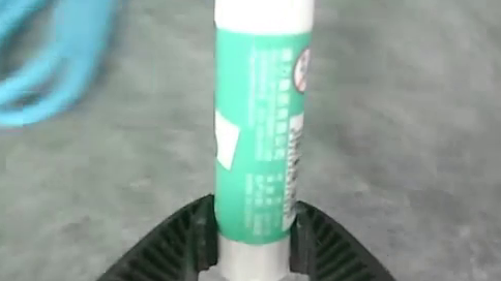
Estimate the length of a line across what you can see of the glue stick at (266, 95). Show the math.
Physical size ≈ 2.1 cm
Edges: (215, 93), (303, 97)
Size in the image = √((303 - 215)² + (97 - 93)²) = 88 px
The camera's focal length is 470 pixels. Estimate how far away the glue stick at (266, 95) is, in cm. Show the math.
Depth = focal length · physical size / size in the image = 470 · 2.1 / 88 = 11.2 cm
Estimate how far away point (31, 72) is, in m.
0.17
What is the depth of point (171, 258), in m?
0.11
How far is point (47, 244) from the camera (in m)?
0.18
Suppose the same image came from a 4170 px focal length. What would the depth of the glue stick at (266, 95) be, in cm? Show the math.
Depth = focal length · physical size / size in the image = 4170 · 2.1 / 88 = 99.5 cm
